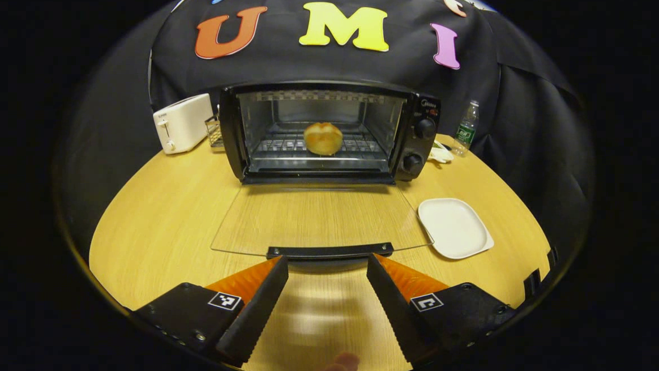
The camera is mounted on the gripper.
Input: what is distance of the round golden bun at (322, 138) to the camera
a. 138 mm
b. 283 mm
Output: b
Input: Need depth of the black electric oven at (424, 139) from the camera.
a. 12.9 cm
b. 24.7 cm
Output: b
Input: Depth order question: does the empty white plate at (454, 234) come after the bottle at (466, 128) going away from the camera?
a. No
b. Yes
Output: a
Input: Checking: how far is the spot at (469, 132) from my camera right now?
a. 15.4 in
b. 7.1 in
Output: a
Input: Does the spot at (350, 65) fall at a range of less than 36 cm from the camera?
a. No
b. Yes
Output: a
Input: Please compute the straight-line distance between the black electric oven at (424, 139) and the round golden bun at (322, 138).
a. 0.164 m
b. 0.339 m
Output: a
